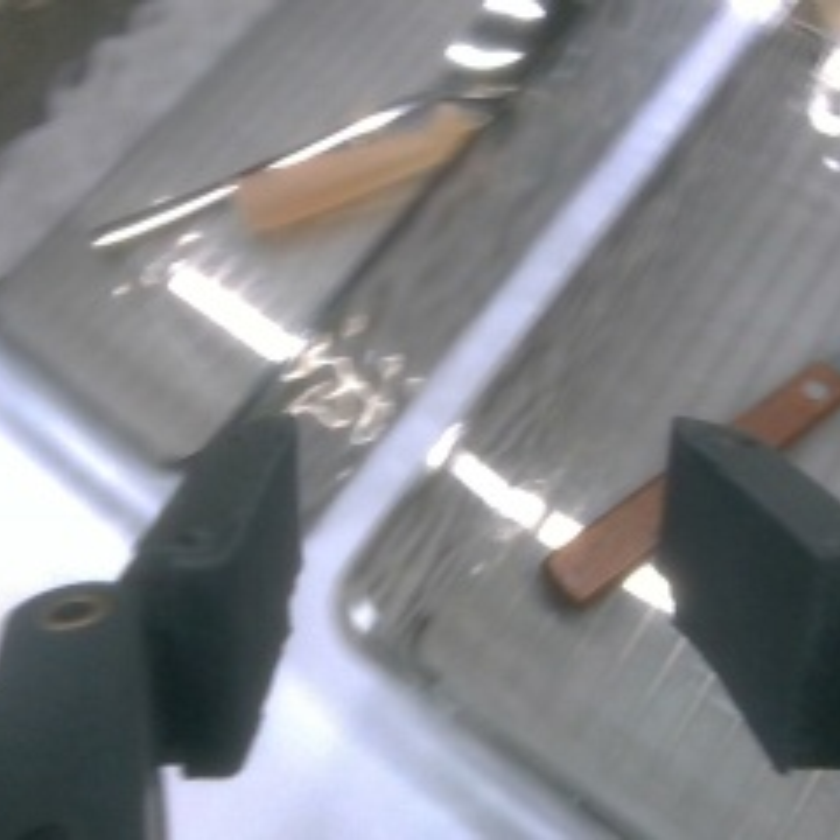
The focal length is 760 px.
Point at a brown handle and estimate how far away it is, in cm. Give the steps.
Position in the image: (281, 197)
Edges: (239, 212), (481, 122)
Size in the image = √((481 - 239)² + (212 - 122)²) = 258 px
True size ≈ 8.5 cm
Depth = focal length · true size / size in the image = 760 · 8.5 / 258 = 25.0 cm
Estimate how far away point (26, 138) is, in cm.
29.1
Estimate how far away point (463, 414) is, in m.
0.229
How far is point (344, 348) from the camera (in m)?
0.241
